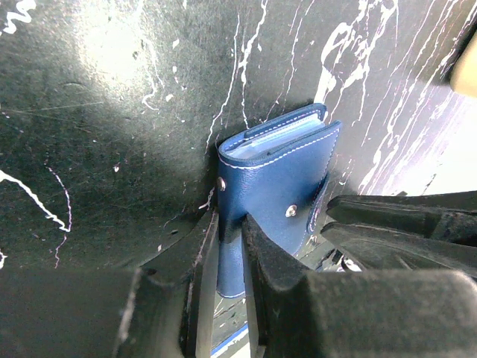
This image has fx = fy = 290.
Prompt: Left or right of the claw is the card holder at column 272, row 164? Use a full sentence.
Response: From the hand's current position, the card holder is to the right.

Prompt: What advance is still needed to bring the fingertips level with the card holder? Use a full sentence.
Response: Moving straight along its axis, the tool tip reaches the level of the card holder after 0.6 cm.

